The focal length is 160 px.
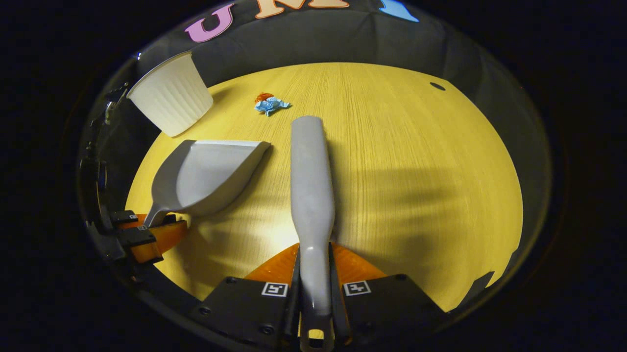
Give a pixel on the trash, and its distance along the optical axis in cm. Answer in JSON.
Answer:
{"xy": [270, 103], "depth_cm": 25.7}

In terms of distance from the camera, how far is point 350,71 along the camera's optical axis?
0.344 meters

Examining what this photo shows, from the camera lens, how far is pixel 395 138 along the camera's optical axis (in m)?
0.204

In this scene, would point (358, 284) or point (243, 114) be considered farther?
point (243, 114)

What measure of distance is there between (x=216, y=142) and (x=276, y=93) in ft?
0.619

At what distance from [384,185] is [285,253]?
13.6 cm

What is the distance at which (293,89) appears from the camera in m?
0.312

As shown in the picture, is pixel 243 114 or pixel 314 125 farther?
pixel 243 114

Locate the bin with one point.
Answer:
(171, 95)

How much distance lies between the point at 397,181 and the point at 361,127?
0.108 metres

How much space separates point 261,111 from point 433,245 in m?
0.364

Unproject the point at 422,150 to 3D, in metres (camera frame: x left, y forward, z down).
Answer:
(-0.158, 0.189, -0.049)

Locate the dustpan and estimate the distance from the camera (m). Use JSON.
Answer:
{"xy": [208, 176], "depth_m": 0.218}

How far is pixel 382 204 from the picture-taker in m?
0.162

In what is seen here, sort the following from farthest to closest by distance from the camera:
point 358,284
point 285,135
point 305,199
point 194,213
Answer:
point 285,135
point 194,213
point 305,199
point 358,284

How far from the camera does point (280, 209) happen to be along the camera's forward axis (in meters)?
0.175

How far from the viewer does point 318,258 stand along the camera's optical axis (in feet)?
0.317

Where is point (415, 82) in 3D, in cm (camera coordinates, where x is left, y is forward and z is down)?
(-29.7, 30.1, -32.5)

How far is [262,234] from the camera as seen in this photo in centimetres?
16.2

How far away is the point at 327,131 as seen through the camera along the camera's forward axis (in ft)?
0.741
